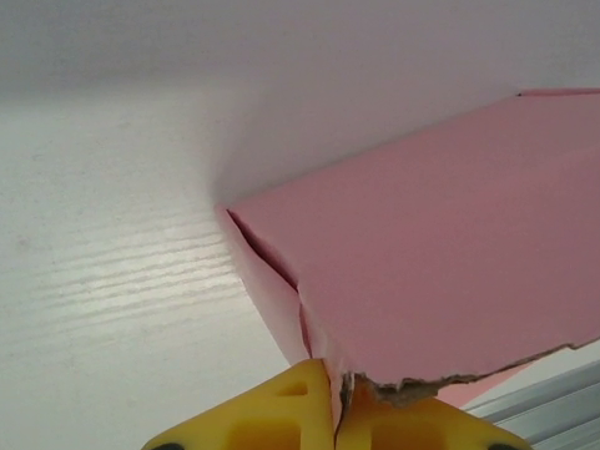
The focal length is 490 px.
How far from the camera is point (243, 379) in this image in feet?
0.763

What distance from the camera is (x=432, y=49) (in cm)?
20.6

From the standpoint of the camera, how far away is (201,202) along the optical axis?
196 millimetres

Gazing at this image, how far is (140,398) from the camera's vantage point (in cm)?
21.8

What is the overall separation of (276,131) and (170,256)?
0.214ft

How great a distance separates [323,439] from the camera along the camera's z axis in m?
0.066

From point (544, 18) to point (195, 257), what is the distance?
7.63 inches

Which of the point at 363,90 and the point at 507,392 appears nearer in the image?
the point at 363,90

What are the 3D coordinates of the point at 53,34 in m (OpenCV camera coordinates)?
(-0.080, -0.062, 0.162)

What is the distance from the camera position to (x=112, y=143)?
0.179m

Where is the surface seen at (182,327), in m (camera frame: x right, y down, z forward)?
(-0.049, 0.043, 0.213)

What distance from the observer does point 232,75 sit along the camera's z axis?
0.184m

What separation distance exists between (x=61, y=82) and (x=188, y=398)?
142 mm

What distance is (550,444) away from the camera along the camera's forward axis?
0.329m

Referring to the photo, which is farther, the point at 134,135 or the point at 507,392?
the point at 507,392

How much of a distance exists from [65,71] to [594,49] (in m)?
0.241

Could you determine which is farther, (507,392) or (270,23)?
(507,392)
